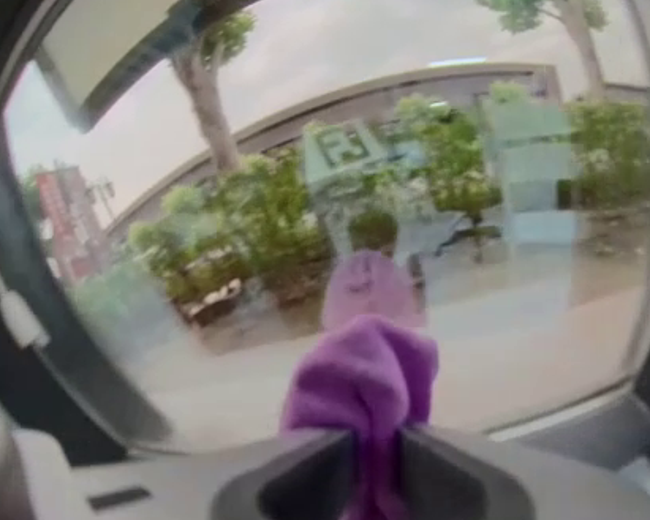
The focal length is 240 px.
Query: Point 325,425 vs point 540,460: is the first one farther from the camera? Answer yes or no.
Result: yes
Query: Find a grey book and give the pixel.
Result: not in frame
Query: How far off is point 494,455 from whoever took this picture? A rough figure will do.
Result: 45 mm
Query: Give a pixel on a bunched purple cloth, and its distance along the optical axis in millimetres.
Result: 366,376, 93 mm
